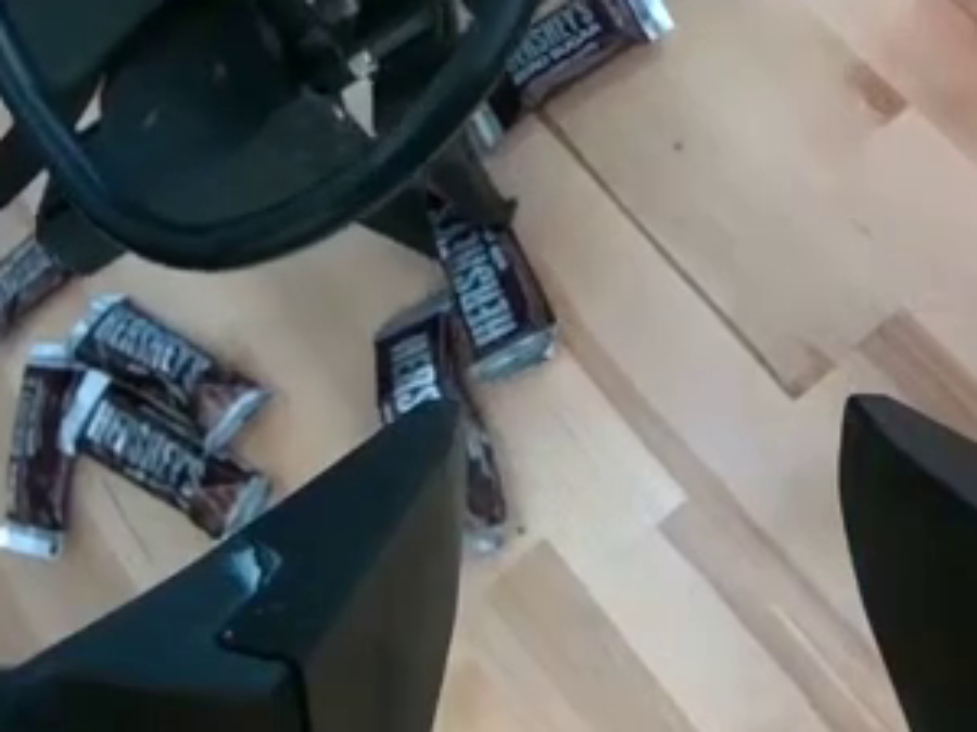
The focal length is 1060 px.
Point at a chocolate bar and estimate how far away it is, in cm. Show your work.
Pixel: (30, 535)
Edges: (25, 555), (64, 351)
Apparent size = √((64 - 25)² + (555 - 351)²) = 208 px
Actual size ≈ 7.6 cm
Distance = focal length × actual size / apparent size = 1060 × 7.6 / 208 = 38.7 cm
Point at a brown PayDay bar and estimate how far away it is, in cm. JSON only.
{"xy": [122, 343], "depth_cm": 38.1}
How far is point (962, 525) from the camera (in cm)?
7.9
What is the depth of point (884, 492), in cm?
9.3
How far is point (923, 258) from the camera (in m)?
0.315
